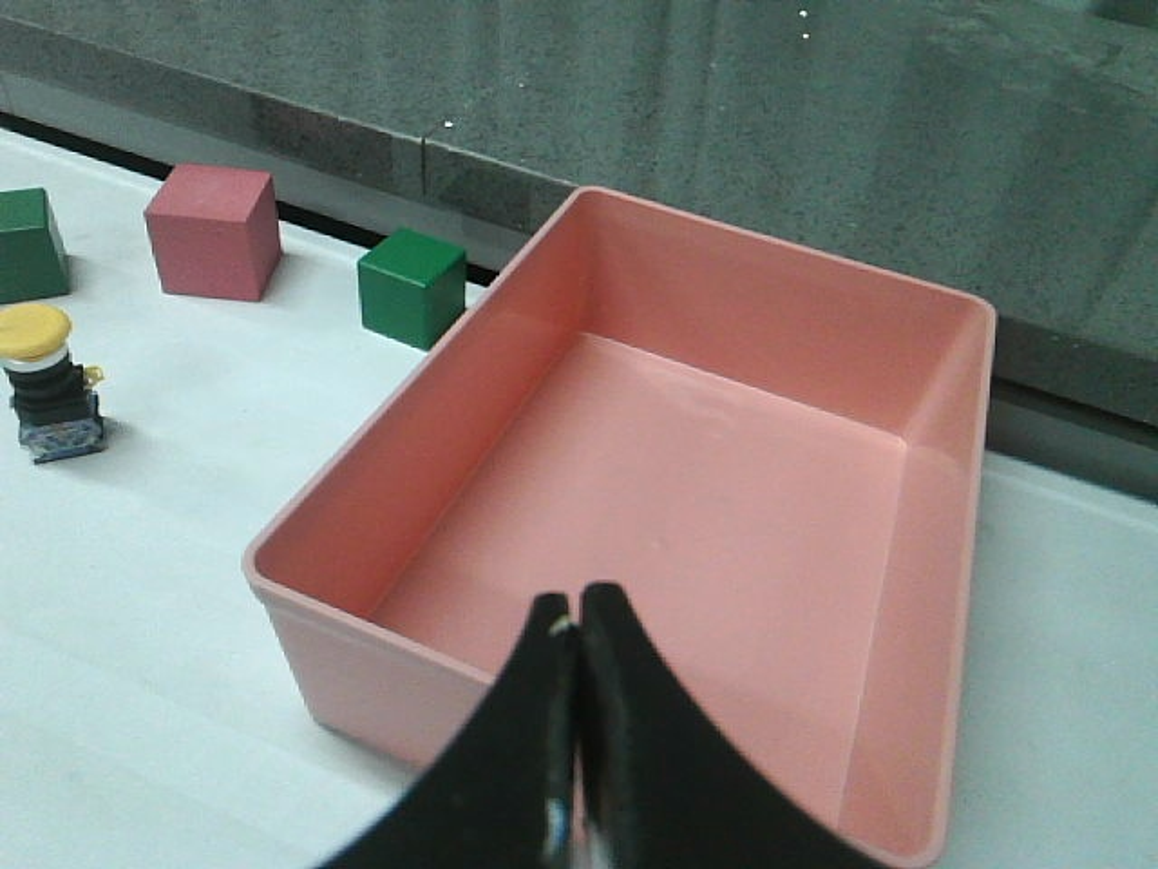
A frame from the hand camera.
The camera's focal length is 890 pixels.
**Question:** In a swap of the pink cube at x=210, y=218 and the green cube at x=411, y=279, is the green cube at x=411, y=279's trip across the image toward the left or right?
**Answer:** left

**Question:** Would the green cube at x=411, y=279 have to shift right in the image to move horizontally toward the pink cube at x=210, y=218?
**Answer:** no

